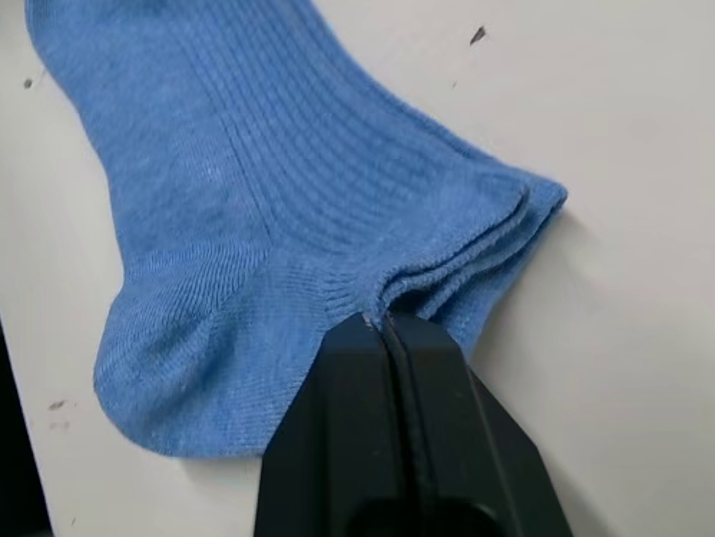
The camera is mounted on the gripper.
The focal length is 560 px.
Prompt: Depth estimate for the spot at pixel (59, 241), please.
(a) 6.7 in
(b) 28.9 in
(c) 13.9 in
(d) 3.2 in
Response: a

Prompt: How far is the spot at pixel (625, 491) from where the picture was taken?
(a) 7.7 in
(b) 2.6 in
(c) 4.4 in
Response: c

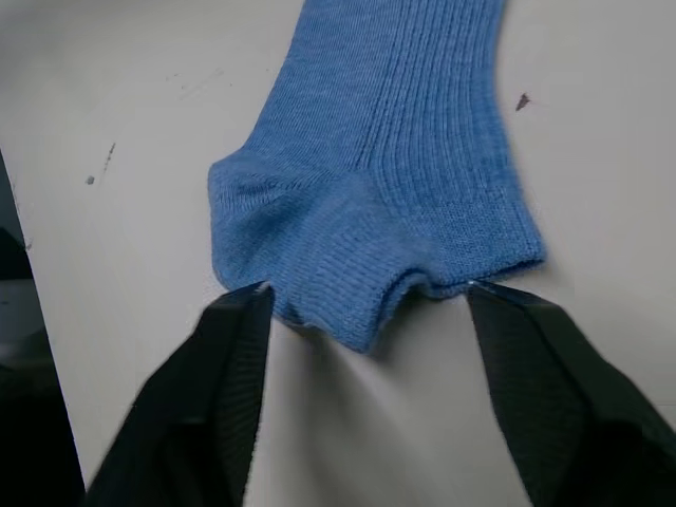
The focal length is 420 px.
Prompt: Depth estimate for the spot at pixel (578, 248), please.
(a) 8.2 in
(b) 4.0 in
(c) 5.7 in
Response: b

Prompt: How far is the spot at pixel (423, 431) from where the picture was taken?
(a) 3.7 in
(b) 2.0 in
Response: a

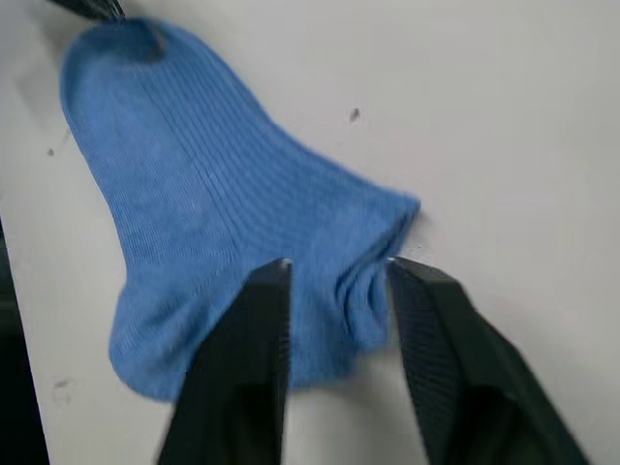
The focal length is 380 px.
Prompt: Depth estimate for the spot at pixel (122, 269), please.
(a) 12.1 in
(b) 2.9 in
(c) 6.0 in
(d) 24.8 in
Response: c

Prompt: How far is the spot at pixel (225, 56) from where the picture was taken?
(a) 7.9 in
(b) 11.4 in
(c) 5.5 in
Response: a

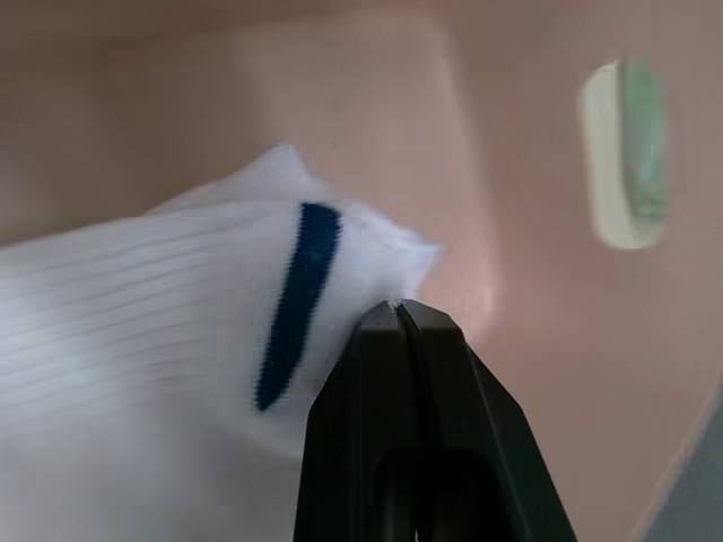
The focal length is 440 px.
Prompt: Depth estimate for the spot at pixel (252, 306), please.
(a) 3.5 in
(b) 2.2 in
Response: a

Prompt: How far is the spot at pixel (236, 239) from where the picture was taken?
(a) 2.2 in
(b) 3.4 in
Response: b

